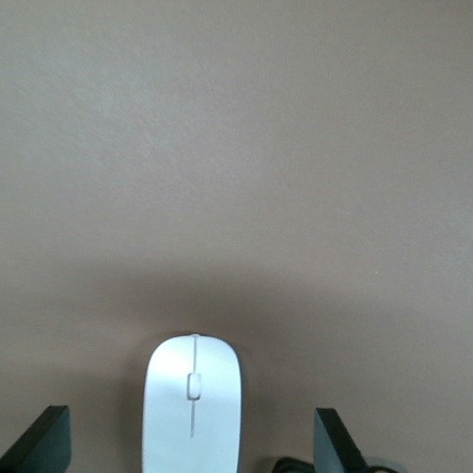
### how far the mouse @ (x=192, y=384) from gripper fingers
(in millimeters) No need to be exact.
83

